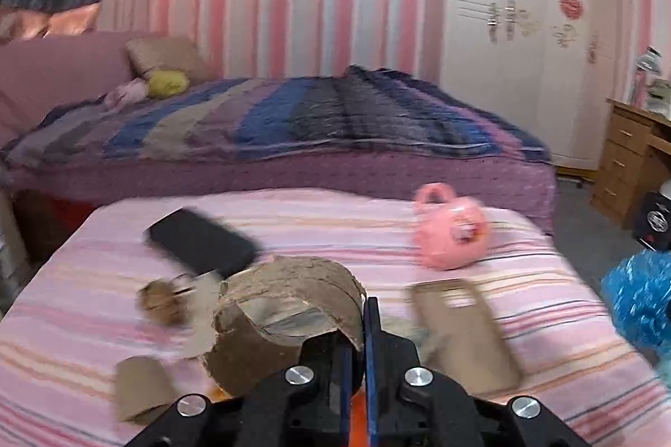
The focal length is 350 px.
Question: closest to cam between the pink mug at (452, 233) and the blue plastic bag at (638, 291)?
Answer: blue plastic bag

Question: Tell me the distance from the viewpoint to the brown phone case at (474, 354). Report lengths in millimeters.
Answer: 276

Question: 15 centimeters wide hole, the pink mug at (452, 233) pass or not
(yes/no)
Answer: yes

